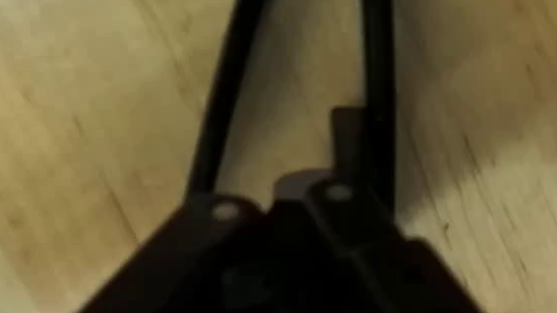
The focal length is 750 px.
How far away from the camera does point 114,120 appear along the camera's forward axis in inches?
6.73

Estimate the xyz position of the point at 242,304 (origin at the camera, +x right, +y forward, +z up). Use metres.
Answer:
(-0.005, 0.117, -0.022)

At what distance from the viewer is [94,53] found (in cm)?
16.7

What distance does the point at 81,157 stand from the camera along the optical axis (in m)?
0.172

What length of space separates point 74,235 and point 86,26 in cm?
4.8

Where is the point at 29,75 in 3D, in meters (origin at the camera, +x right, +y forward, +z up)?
(-0.054, 0.168, 0.018)

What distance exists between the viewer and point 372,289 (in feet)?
0.313

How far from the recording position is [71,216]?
0.576 feet

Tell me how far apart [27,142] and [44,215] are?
0.017 metres

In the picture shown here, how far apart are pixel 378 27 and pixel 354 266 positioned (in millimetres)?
80

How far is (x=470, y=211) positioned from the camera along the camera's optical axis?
182 millimetres

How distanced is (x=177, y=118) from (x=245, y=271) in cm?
6.6

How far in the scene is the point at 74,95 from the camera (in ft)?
0.555

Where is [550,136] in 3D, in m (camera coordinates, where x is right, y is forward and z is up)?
(0.067, 0.179, 0.005)

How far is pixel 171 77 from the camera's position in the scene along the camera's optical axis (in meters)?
0.169

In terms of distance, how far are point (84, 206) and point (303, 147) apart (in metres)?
0.051

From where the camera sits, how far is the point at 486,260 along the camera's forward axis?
0.607 feet
